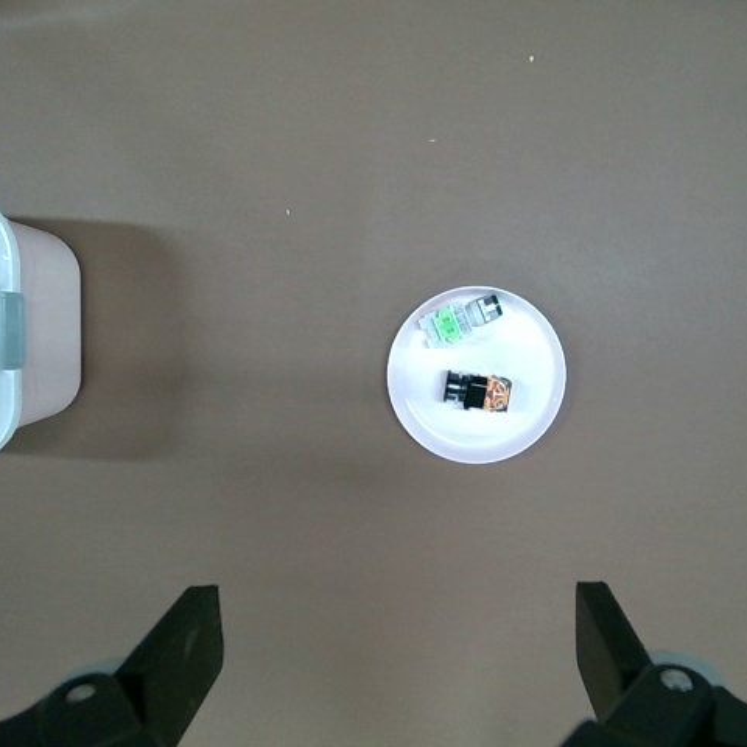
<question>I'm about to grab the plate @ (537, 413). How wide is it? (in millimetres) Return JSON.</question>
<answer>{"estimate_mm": 186}</answer>
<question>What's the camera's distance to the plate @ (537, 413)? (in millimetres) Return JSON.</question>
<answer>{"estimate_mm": 636}</answer>
